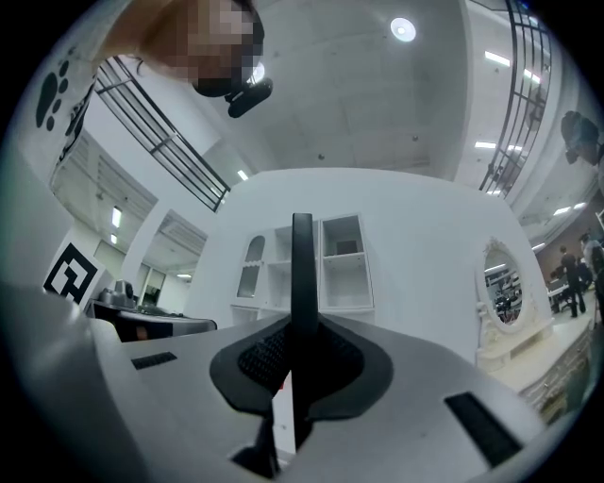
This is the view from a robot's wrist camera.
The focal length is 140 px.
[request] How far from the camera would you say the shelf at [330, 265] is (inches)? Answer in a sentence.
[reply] The camera sees the shelf at [330, 265] at a depth of 38.6 in.
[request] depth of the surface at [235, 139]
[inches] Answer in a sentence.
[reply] The surface at [235, 139] lies at roughly 115.5 in from the camera.
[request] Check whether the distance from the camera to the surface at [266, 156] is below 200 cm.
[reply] no
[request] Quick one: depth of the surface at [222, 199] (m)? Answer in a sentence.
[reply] From the viewpoint of this photo, the surface at [222, 199] is 2.649 m away.
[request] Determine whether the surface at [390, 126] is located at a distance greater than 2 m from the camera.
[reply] yes
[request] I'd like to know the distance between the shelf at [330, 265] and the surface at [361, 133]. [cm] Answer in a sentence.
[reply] The surface at [361, 133] lies at a distance from the shelf at [330, 265] of about 363.2 cm.
